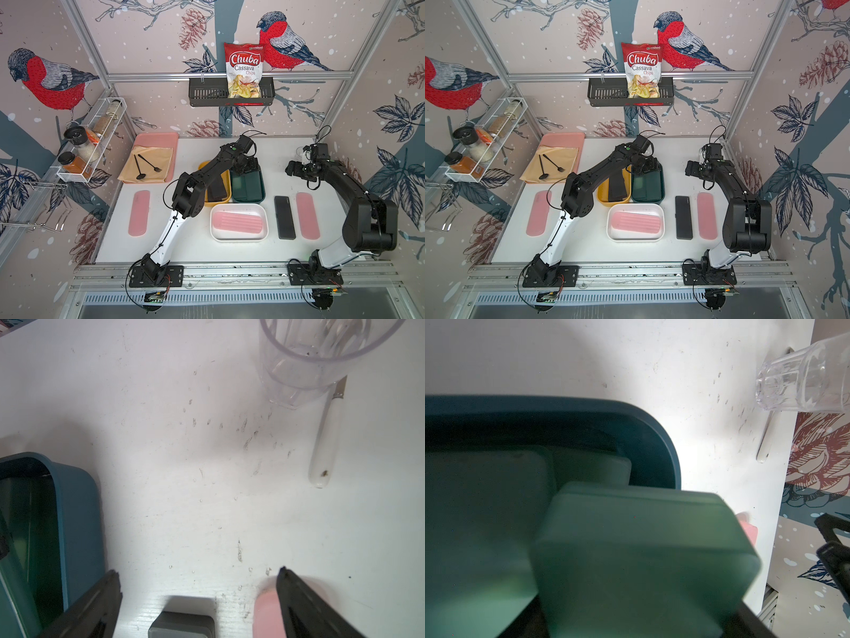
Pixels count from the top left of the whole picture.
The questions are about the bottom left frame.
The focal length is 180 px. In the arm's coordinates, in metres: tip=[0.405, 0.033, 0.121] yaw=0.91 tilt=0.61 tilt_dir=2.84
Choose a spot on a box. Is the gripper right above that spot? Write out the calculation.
Box: at (80, 498)
Where the gripper would land: (221, 535)
Gap right in the picture ≈ -0.158 m
Gap up in the picture ≈ 0.037 m
Picture right, in the arm's axes = (cos(yaw), sin(yaw)) = (cos(0.91), sin(0.91)) = (0.614, 0.790)
Picture up, in the arm's axes = (-sin(yaw), cos(yaw)) = (-0.790, 0.614)
Move = gap right * picture right + gap up * picture up = -0.158 * (0.614, 0.790) + 0.037 * (-0.790, 0.614) = (-0.126, -0.102) m
Target = tip + move = (0.405, 0.033) + (-0.126, -0.102) = (0.279, -0.069) m
Distance to move = sqrt((-0.126)^2 + (-0.102)^2) = 0.162 m
Lined up (within 0.02 m)? 0.162 >= 0.02, so no
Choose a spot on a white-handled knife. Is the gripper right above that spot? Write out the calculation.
White-handled knife: at (325, 443)
Where the gripper would land: (221, 535)
Gap right in the picture ≈ 0.104 m
Gap up in the picture ≈ 0.091 m
Picture right, in the arm's axes = (cos(yaw), sin(yaw)) = (cos(0.91), sin(0.91)) = (0.614, 0.790)
Picture up, in the arm's axes = (-sin(yaw), cos(yaw)) = (-0.790, 0.614)
Move = gap right * picture right + gap up * picture up = 0.104 * (0.614, 0.790) + 0.091 * (-0.790, 0.614) = (-0.008, 0.138) m
Target = tip + move = (0.405, 0.033) + (-0.008, 0.138) = (0.397, 0.171) m
Distance to move = sqrt((-0.008)^2 + 0.138^2) = 0.138 m
Lined up (within 0.02 m)? 0.138 >= 0.02, so no
